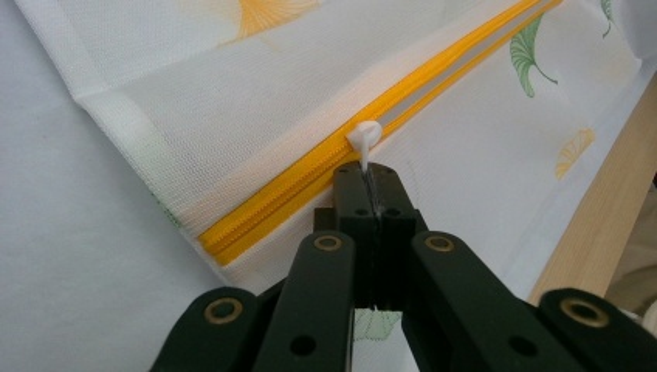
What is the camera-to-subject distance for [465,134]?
177 mm

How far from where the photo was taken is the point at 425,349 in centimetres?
6.9

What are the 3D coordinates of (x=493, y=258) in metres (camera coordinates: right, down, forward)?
(0.085, 0.037, 0.170)

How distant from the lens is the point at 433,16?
7.26 inches

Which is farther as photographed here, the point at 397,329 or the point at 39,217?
the point at 397,329

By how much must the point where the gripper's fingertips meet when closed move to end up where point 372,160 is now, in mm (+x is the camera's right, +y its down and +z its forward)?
(9, -18, 34)

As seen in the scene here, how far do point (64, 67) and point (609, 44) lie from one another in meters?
0.35

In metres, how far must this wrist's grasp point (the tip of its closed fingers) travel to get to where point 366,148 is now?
0.02

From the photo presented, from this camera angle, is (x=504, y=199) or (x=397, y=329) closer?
(x=397, y=329)

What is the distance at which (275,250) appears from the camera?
0.11 metres

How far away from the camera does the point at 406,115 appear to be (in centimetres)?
16.3

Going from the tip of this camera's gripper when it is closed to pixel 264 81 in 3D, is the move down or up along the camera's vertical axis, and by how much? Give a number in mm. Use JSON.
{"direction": "up", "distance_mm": 44}

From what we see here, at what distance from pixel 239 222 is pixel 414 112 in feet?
0.35

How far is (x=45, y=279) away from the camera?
0.10m

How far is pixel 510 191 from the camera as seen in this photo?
0.600 feet

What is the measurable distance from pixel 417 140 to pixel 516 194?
0.07 m

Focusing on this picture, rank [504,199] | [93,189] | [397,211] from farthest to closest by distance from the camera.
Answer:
[504,199], [93,189], [397,211]

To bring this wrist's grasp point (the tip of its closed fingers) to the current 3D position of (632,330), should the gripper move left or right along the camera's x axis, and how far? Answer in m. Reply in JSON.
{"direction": "right", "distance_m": 0.037}

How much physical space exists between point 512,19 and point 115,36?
0.22 m

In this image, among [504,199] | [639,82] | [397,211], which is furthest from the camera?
[639,82]

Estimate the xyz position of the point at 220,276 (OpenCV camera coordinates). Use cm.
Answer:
(-3.1, 2.7, 9.8)

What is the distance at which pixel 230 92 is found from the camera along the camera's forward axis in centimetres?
11.2

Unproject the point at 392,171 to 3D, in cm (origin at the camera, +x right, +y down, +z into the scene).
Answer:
(2.1, -0.5, 10.9)

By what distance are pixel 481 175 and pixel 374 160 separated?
0.07 meters

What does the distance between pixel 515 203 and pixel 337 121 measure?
0.382 feet

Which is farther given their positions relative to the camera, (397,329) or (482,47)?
(482,47)

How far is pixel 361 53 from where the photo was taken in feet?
0.51
